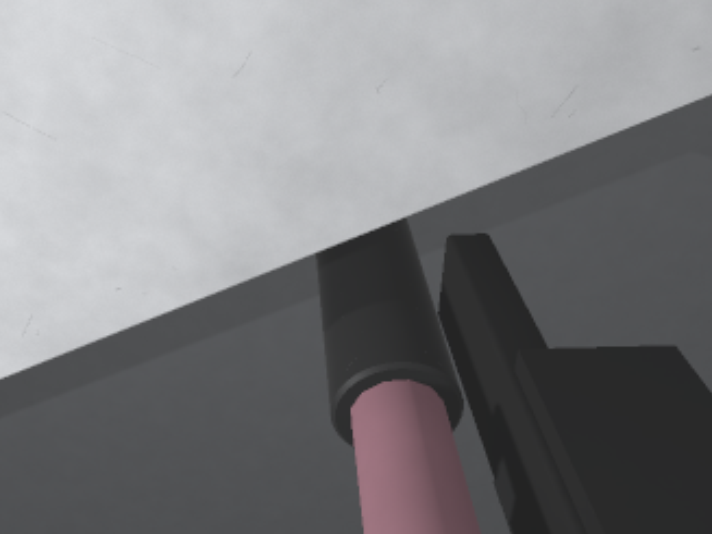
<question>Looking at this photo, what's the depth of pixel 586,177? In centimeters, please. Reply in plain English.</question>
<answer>In camera coordinates, pixel 586,177 has a depth of 149.0 centimeters.</answer>
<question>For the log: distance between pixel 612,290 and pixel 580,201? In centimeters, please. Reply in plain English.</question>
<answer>The distance separating pixel 612,290 and pixel 580,201 is roughly 26.7 centimeters.</answer>
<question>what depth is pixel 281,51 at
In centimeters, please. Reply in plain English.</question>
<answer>The distance between the lens and pixel 281,51 is 35.2 centimeters.</answer>
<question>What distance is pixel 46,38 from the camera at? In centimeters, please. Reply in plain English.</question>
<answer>The z-distance from the camera to pixel 46,38 is 33.3 centimeters.</answer>
